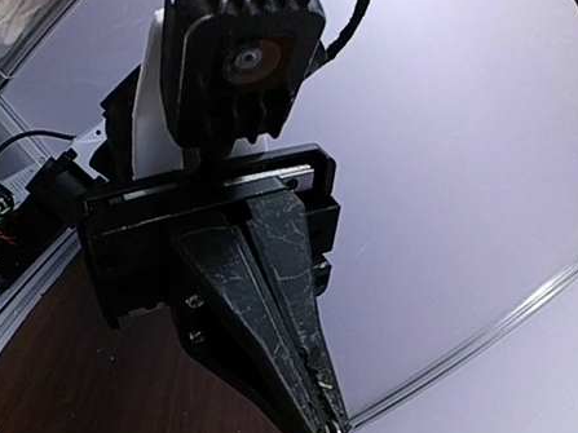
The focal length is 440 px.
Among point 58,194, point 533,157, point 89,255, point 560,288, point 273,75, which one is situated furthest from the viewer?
point 560,288

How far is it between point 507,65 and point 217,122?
73.0 centimetres

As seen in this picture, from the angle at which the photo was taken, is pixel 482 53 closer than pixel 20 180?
No

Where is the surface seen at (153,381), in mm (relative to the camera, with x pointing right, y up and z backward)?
(-187, -228, -556)

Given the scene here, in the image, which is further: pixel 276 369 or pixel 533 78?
pixel 533 78

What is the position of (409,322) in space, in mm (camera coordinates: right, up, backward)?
(245, -212, -848)

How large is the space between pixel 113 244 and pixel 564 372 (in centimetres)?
84.1

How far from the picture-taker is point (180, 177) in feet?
0.509

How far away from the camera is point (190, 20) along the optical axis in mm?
84

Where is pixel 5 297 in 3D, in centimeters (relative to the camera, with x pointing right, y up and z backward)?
(-32.6, -9.1, -42.6)

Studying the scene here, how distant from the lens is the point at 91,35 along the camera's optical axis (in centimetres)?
62.2

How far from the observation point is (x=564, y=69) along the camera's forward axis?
67.9 cm

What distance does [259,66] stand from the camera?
0.336ft

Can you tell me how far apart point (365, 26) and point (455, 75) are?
0.175 metres

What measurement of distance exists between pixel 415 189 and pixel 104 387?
0.584 meters

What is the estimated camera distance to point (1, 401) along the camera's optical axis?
1.104ft

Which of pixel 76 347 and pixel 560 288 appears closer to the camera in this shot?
pixel 76 347

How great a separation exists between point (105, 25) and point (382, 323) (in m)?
0.745

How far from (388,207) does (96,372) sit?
53.8 centimetres

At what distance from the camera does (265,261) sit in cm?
13.3

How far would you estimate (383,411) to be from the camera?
90.5cm

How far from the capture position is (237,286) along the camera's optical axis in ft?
0.416

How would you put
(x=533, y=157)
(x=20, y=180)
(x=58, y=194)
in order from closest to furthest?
(x=58, y=194), (x=20, y=180), (x=533, y=157)
